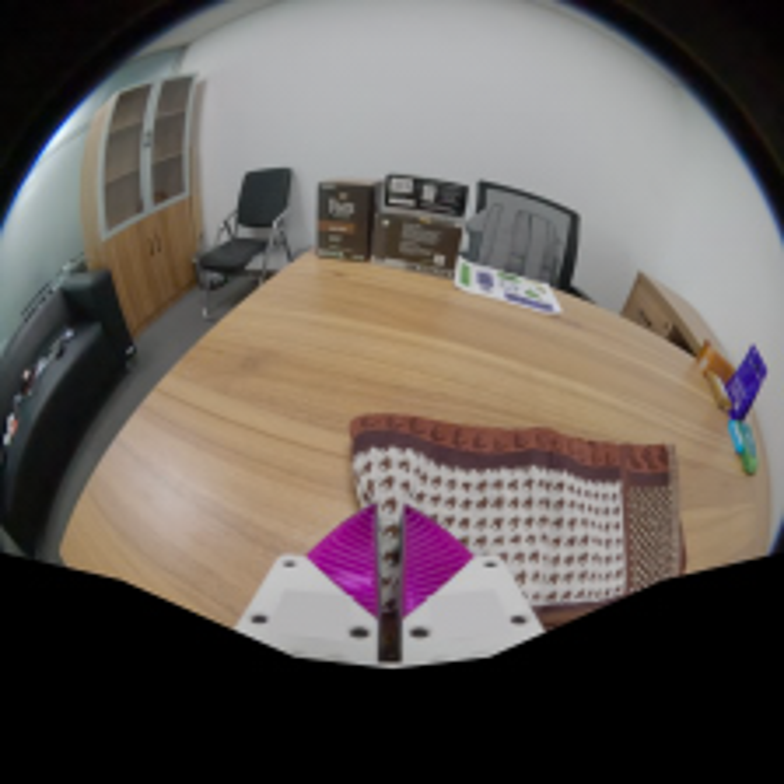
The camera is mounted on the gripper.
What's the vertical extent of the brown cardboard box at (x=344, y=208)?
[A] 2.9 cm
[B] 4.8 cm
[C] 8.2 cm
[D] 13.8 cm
D
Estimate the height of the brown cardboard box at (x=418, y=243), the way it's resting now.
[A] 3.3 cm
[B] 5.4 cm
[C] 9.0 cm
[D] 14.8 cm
C
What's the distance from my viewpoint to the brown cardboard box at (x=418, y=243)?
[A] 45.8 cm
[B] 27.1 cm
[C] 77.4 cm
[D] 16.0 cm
A
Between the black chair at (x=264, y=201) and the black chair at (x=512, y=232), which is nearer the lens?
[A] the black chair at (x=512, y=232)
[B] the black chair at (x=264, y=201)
A
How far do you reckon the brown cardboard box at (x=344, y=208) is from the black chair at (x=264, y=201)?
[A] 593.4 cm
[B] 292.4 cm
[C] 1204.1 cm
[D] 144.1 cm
D
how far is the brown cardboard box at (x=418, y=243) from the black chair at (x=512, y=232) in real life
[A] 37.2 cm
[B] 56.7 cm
B
